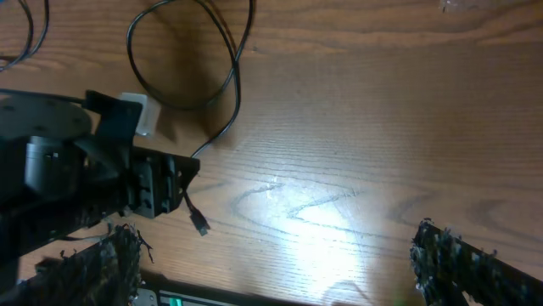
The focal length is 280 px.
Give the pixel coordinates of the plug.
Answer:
(201,225)

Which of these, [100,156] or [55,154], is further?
[100,156]

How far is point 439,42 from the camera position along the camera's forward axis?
31.0cm

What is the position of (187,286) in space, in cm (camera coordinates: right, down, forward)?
(-14.8, 24.2, 49.4)

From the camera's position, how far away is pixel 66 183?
0.673 feet

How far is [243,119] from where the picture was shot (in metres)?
0.39

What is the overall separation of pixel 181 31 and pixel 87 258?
380 mm

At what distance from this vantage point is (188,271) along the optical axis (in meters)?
0.48

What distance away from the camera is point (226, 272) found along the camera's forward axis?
463mm

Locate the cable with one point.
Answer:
(226, 85)

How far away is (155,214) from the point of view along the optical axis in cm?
29.4

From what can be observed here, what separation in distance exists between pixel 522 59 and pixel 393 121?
141 millimetres

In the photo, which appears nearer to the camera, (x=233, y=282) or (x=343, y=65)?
(x=343, y=65)

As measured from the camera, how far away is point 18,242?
0.626ft

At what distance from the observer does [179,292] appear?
1.597 ft

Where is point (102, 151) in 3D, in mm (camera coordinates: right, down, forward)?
(-143, 0, 234)

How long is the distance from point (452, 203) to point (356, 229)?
0.12 meters

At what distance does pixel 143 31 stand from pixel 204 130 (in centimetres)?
16.9

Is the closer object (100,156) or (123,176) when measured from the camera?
(100,156)
